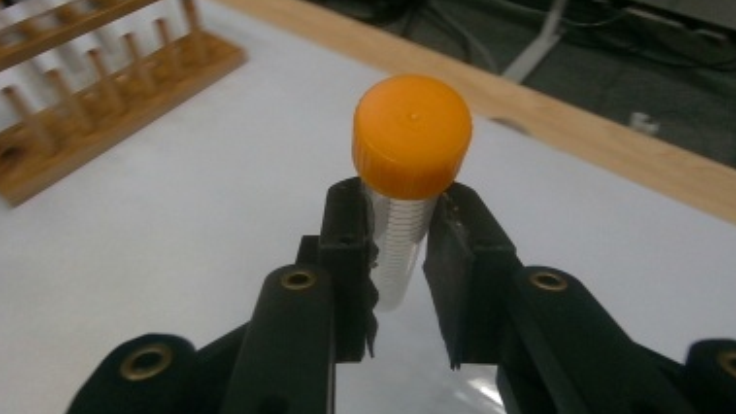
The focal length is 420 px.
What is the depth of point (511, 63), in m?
1.54
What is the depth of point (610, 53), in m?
1.58
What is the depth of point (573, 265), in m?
0.29
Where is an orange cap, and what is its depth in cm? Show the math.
Position in the image: (412, 119)
Edges: (411, 76), (411, 199)
Span in pixels = 199 - 76 = 123 px
Real span ≈ 1.9 cm
Depth = focal length × real span / span in pixels = 420 × 1.9 / 123 = 6.5 cm
